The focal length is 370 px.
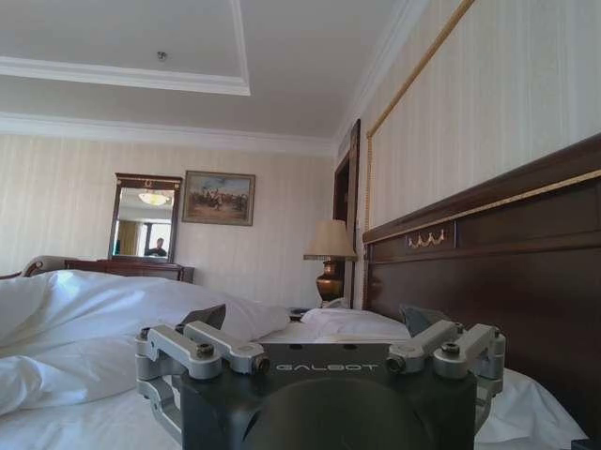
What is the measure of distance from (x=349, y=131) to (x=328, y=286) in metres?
1.64

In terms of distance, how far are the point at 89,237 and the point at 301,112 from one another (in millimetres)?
2714

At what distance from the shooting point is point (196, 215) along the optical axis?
4.19 metres

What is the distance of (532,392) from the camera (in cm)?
72.1

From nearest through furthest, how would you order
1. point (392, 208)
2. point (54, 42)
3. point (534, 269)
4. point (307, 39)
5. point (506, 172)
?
point (534, 269), point (506, 172), point (392, 208), point (307, 39), point (54, 42)

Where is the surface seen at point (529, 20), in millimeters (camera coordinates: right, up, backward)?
(674, 602, -1054)

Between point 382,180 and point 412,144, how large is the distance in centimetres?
52.5

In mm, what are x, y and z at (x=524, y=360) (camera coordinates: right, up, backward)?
(578, -337, -922)

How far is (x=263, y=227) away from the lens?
423.3 cm

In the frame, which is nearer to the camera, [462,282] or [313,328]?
[462,282]

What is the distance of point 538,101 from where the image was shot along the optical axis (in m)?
0.99

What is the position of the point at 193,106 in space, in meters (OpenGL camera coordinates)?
(-1.030, 1.226, -3.690)

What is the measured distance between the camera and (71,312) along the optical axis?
0.95 meters

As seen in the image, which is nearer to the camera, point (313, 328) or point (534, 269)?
point (534, 269)

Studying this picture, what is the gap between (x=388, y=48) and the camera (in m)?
2.44

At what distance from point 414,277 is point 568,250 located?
88.1 cm

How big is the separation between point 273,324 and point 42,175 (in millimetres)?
3843

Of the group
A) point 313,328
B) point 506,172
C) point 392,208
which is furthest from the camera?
point 392,208

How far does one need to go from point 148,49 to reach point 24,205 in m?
2.48

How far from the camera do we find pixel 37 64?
322.9 cm

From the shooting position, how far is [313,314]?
2.08 m

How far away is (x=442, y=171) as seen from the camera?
1537 millimetres
